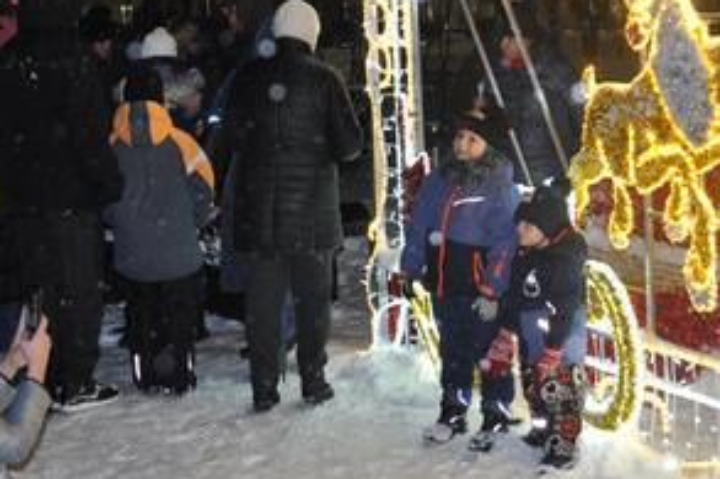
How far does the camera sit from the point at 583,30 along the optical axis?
35.6 feet

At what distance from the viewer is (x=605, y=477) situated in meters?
5.33

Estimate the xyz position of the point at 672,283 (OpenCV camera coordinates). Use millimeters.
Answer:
(1516, 216, 6372)

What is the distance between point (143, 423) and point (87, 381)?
58cm

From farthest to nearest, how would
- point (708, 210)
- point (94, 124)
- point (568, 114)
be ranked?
point (568, 114)
point (94, 124)
point (708, 210)

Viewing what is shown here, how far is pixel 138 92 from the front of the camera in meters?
6.81

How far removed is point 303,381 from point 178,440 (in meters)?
0.72

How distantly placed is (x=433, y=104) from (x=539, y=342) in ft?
33.4

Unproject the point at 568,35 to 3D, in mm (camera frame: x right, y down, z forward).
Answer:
(1519, -1484, 9525)

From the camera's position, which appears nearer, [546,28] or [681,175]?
[681,175]

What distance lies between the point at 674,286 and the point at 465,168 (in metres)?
1.30

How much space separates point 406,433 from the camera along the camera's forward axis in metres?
6.10

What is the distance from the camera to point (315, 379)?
21.8ft

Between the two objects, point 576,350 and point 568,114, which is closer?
point 576,350

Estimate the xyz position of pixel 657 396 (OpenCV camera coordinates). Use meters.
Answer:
(1.29, 0.68, 5.72)

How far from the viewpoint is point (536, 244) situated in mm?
5533

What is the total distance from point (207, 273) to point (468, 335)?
3037mm

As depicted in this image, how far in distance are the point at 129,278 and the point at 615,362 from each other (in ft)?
8.50

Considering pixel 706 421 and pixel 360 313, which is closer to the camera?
pixel 706 421

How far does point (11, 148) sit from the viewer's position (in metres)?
6.52

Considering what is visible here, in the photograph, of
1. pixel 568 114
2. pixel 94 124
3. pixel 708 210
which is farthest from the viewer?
pixel 568 114

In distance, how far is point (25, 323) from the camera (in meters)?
4.18

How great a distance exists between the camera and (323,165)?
655 centimetres
